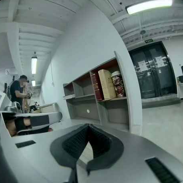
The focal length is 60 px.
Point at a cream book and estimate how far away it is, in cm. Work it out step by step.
Pixel: (107, 84)
Opposite edges: (103, 69), (110, 99)
Apparent size = √((110 - 103)² + (99 - 69)²) = 31 px
Physical size ≈ 21.9 cm
Distance from the camera = focal length × physical size / apparent size = 60 × 21.9 / 31 = 42.4 cm
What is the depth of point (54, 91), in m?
1.660
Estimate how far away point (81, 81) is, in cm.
80.3
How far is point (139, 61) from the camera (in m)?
2.283
